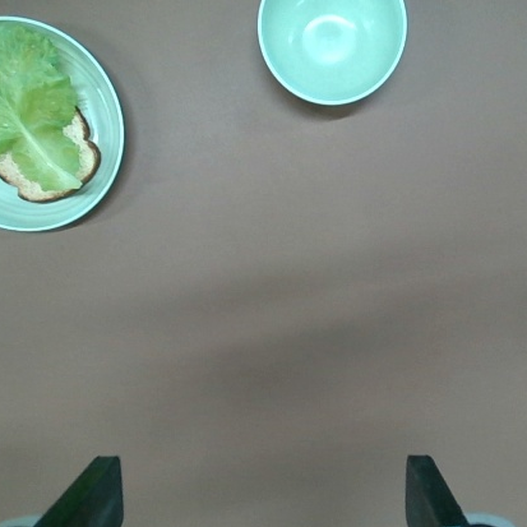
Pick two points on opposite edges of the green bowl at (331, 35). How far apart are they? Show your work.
Physical size ~ 13.2 cm
Edge pixels: (259, 37), (405, 37)
Size in the image = 405 - 259 = 146 px
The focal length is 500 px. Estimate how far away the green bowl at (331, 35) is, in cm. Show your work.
Depth = focal length * physical size / size in the image = 500 * 13.2 / 146 = 45.2 cm
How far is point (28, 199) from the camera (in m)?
0.493
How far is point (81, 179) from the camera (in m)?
0.490
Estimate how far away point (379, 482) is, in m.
0.591
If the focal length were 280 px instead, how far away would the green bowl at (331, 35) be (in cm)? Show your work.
Depth = focal length * physical size / size in the image = 280 * 13.2 / 146 = 25.3 cm
